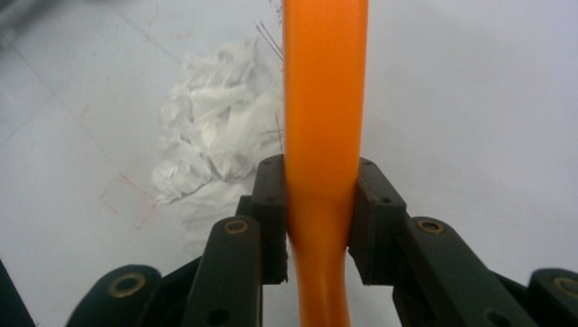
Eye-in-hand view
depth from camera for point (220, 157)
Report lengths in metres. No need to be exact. Somewhere near 0.20 m.
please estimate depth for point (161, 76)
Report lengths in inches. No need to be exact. 9 in, roughly.
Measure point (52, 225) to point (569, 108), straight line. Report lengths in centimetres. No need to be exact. They're about 35 cm apart.
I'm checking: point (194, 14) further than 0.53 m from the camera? no
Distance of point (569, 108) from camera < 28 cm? yes
